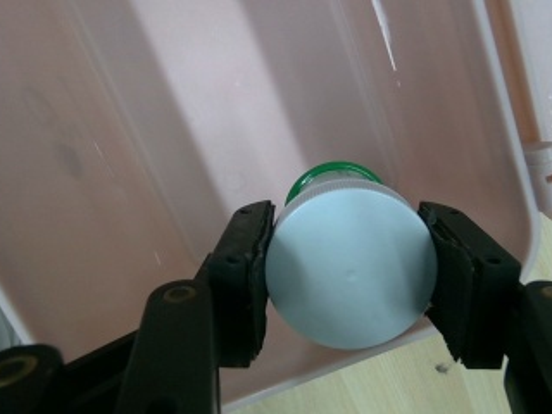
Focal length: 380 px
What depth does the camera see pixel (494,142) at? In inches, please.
4.1 in from the camera.
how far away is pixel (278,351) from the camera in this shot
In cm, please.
Approximately 11.9 cm.
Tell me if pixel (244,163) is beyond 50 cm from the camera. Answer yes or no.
No.
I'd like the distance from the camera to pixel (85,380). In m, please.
About 0.063 m.
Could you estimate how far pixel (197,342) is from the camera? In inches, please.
About 2.3 in from the camera.
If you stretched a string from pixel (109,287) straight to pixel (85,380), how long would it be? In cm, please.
About 20.1 cm apart.
